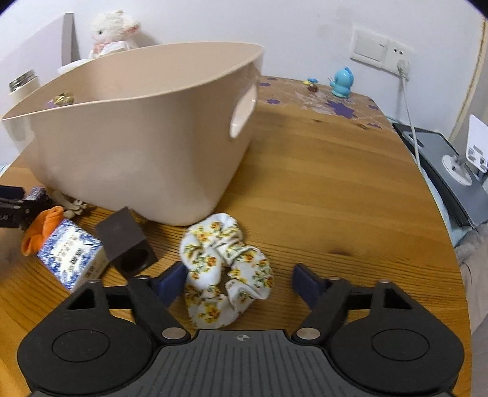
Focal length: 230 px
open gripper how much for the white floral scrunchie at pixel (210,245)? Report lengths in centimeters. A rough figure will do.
About 5cm, judging by the image.
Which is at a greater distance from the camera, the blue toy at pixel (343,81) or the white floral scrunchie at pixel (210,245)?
The blue toy sits farther back.
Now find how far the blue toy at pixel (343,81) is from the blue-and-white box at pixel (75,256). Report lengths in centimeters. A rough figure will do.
Roughly 54cm.
